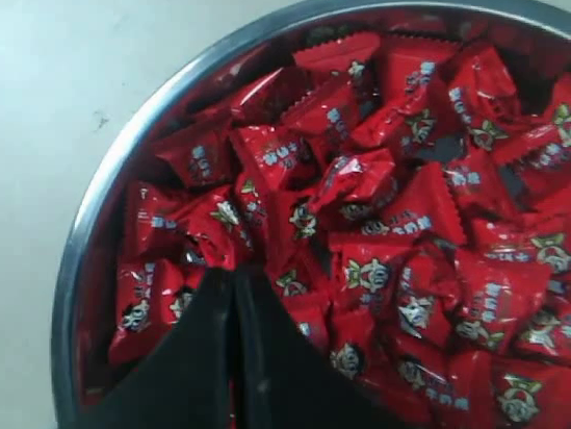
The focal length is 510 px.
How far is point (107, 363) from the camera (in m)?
0.192
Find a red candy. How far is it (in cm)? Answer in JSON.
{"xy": [502, 293], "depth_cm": 17.8}
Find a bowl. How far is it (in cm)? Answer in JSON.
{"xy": [530, 31], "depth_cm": 16.9}
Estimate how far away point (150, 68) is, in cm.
22.6
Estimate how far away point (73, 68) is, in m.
0.232
